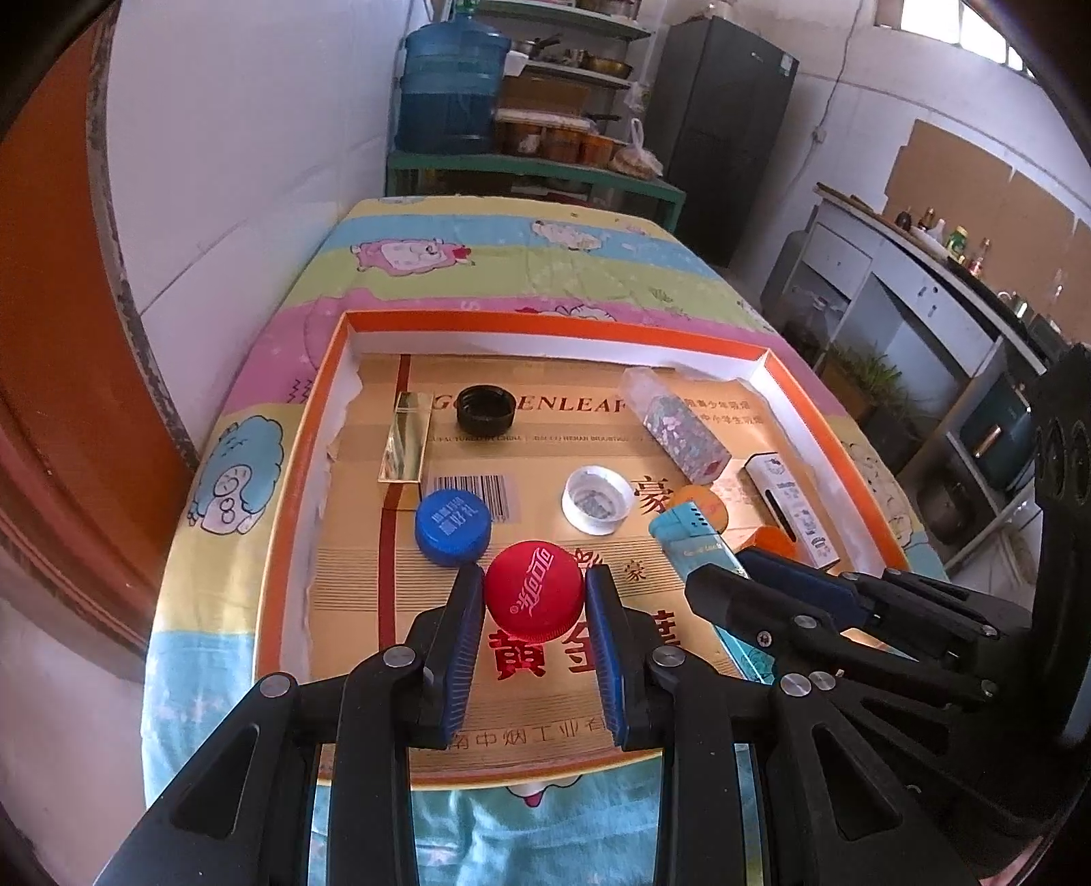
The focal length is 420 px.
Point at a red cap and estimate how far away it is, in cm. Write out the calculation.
Pixel: (532, 583)
Edge pixels: (533, 540), (533, 642)
Apparent size = 642 - 540 = 102 px
Physical size: about 3.0 cm
Distance from the camera = focal length * physical size / apparent size = 420 * 3.0 / 102 = 12.4 cm
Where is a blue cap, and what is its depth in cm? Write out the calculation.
Pixel: (452, 527)
Edge pixels: (453, 489), (453, 566)
Apparent size = 566 - 489 = 77 px
Physical size: about 3.0 cm
Distance from the camera = focal length * physical size / apparent size = 420 * 3.0 / 77 = 16.4 cm
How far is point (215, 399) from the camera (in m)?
0.213
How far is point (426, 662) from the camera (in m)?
0.078
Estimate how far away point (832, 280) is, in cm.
109.1
